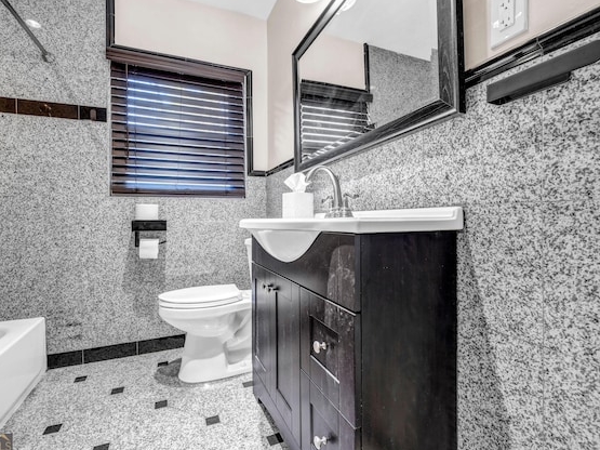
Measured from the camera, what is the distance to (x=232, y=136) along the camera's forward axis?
2.21 meters

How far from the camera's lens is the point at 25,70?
1634 mm

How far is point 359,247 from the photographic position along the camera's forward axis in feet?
2.21

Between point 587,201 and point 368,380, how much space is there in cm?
57

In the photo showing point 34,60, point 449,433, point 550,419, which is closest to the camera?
point 550,419

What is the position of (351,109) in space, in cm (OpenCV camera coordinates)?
(22, -50, 132)

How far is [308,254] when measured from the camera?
0.86m

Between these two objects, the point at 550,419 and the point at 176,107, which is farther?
the point at 176,107

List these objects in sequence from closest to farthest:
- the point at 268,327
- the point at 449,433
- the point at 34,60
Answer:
the point at 449,433
the point at 268,327
the point at 34,60

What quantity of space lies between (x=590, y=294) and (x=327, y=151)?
1.09 m

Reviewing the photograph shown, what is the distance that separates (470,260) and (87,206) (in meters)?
2.00

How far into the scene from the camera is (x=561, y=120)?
0.63 meters

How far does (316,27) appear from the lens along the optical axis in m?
1.56

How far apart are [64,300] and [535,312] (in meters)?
2.19

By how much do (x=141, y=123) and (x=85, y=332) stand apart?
1.35 metres

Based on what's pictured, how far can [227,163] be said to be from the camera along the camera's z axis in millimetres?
2182

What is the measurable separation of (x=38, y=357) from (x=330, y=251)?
1.78m

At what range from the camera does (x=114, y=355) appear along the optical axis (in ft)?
6.05

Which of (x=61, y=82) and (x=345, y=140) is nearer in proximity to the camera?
(x=345, y=140)

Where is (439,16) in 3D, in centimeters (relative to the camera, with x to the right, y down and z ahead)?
(40, -59, 87)

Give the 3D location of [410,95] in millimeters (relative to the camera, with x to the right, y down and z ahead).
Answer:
(361, -426, 1003)

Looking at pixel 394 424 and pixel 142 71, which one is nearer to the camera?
pixel 394 424

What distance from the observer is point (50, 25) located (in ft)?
5.57
